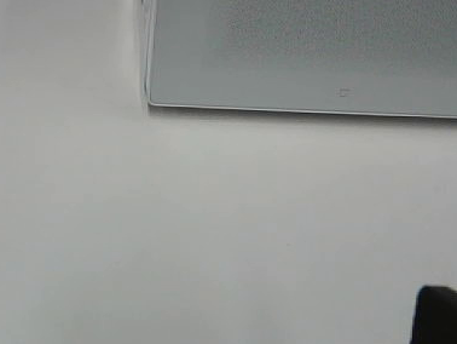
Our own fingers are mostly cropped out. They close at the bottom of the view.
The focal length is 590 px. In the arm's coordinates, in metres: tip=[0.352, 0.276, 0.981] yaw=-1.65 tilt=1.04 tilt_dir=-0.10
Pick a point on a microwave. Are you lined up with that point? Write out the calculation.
Microwave: at (399, 15)
Where the gripper would land if lowered straight down: below the image
Gap right in the image: about 0.173 m
Gap up in the image: about 0.321 m
Image right, in the arm's axes = (cos(yaw), sin(yaw)) = (cos(-1.65), sin(-1.65)) = (-0.079, -0.997)
Image up, in the arm's axes = (-sin(yaw), cos(yaw)) = (0.997, -0.079)
Move = gap right * image right + gap up * image up = 0.173 * (-0.079, -0.997) + 0.321 * (0.997, -0.079) = (0.306, -0.198) m
Goal = tip + move = (0.352, 0.276) + (0.306, -0.198) = (0.658, 0.078) m
Length of the move = sqrt(0.306^2 + (-0.198)^2) = 0.364 m
Lined up (within 0.02 m)? 0.364 >= 0.02, so no
